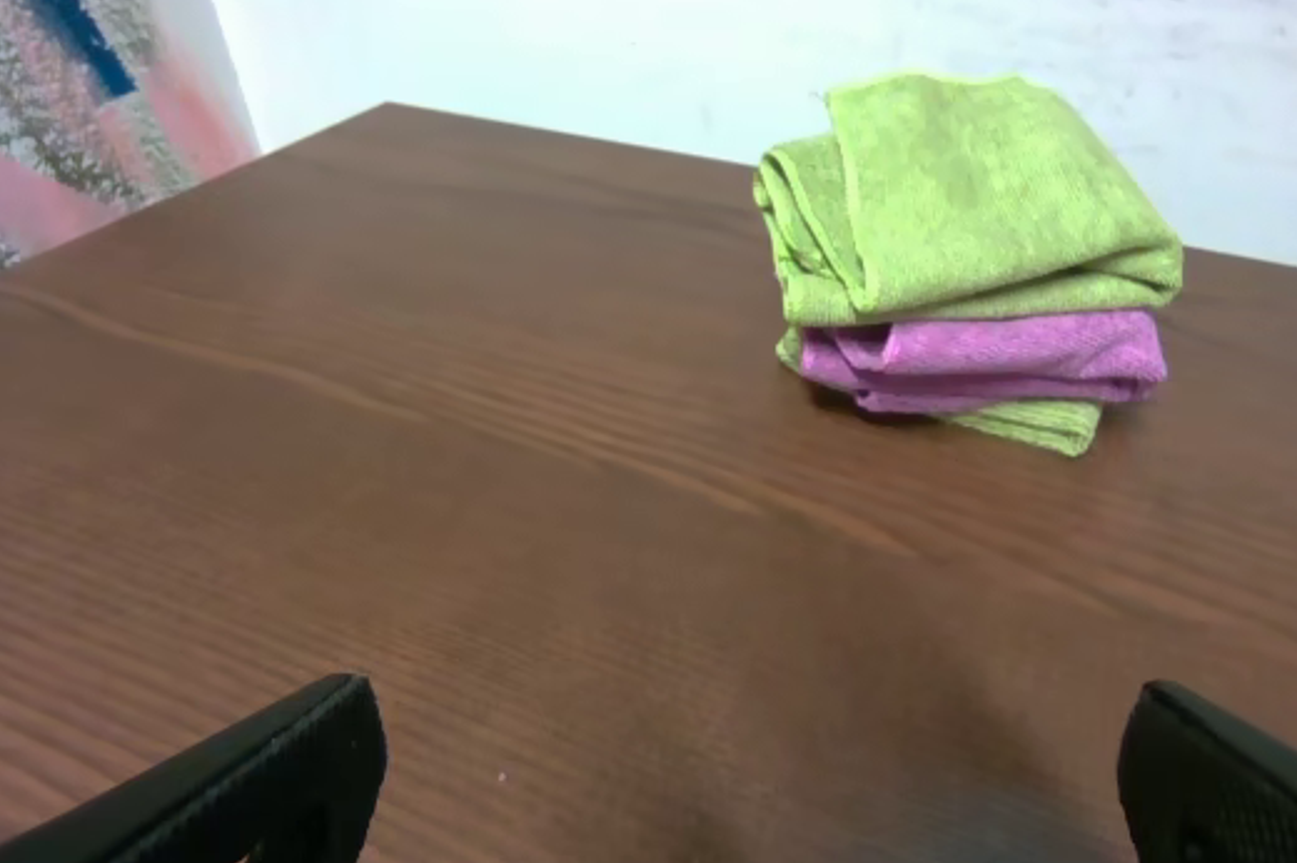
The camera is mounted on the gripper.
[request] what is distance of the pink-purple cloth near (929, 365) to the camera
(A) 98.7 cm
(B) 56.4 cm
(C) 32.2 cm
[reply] (C)
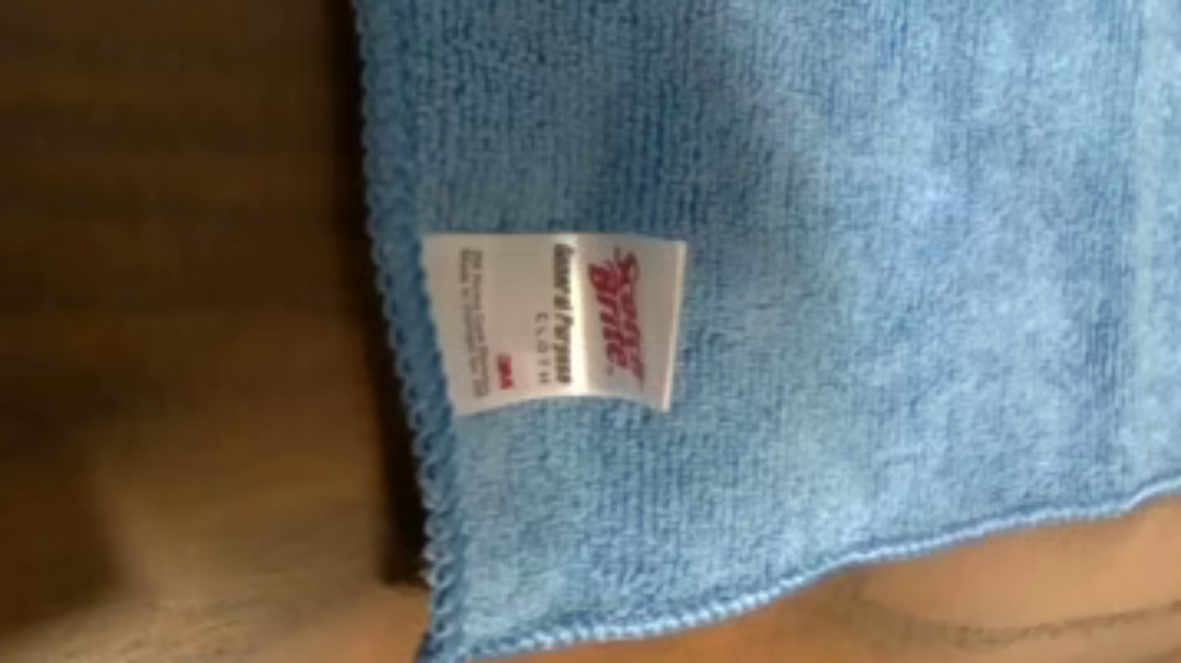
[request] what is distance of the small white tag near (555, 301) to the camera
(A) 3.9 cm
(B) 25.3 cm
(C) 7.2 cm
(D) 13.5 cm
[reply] (D)
